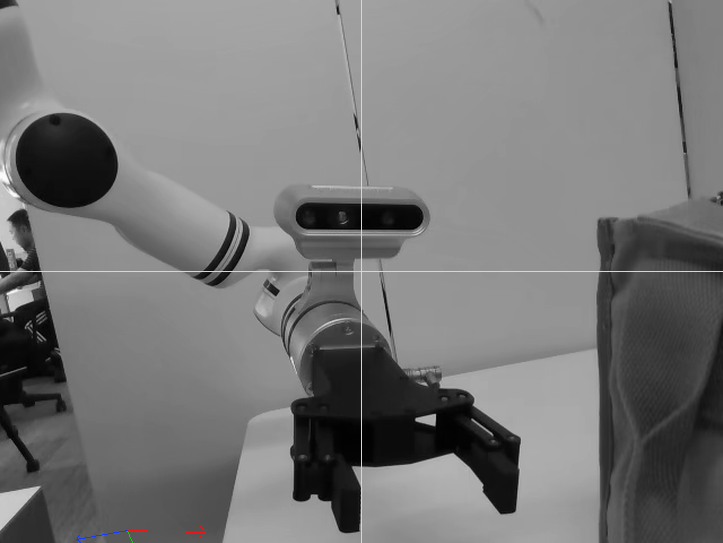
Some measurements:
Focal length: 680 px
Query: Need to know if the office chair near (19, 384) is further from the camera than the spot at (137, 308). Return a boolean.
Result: true
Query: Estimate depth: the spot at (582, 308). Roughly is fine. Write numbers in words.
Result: ninety-one centimetres
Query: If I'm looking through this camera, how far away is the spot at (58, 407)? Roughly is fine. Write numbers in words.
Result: three hundred forty-eight centimetres
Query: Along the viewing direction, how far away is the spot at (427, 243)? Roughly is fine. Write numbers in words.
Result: eighty-seven centimetres
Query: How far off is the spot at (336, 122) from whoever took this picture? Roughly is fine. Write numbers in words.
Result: eighty-three centimetres
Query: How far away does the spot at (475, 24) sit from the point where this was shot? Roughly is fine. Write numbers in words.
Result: eighty-four centimetres
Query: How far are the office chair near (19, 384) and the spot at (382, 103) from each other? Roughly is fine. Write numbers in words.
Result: three hundred thirty-two centimetres
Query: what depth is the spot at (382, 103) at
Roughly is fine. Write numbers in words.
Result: eighty-four centimetres
